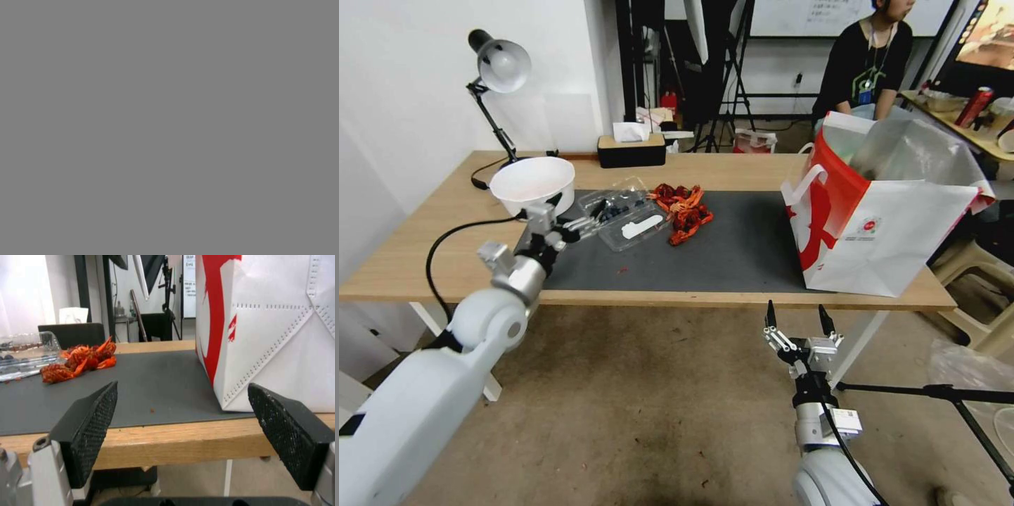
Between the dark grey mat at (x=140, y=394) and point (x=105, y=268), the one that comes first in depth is the dark grey mat at (x=140, y=394).
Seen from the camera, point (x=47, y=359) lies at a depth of 47cm.
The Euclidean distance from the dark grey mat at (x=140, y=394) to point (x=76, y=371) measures 19cm.
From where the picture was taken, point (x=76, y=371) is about 37cm away.
